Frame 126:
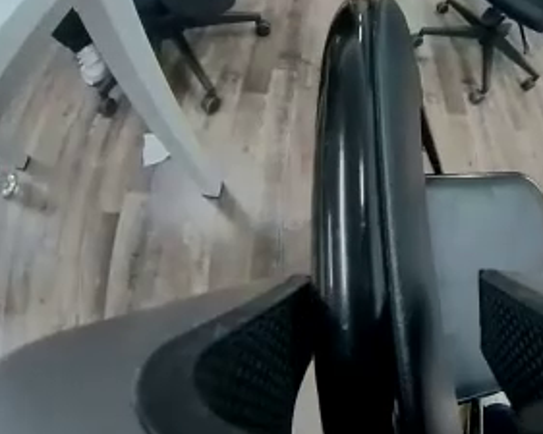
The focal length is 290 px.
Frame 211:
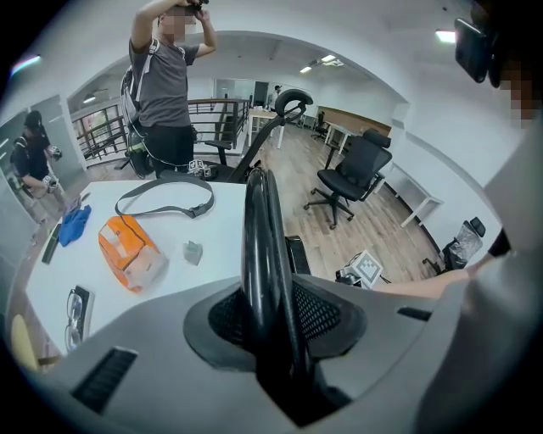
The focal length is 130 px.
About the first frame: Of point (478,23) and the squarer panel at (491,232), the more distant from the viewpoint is point (478,23).
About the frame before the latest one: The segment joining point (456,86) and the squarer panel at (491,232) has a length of 882 mm.
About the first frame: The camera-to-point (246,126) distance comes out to 992 mm.
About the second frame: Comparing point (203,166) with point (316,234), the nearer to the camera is point (203,166).
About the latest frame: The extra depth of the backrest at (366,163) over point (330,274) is 235 mm.
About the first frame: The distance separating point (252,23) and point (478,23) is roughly 1049 mm.
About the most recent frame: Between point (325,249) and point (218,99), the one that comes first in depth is point (325,249).
